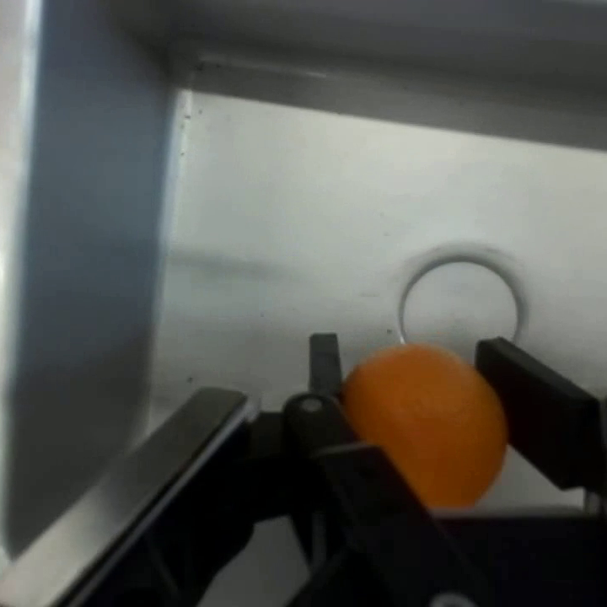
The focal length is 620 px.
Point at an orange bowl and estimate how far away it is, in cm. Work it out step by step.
Pixel: (426, 431)
Opposite edges: (373, 356), (493, 482)
Size in pixels = √((493 - 373)² + (482 - 356)²) = 174 px
True size ≈ 3.8 cm
Depth = focal length · true size / size in pixels = 620 · 3.8 / 174 = 13.5 cm
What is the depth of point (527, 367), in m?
0.14
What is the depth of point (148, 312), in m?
0.22
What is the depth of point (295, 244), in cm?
21.0
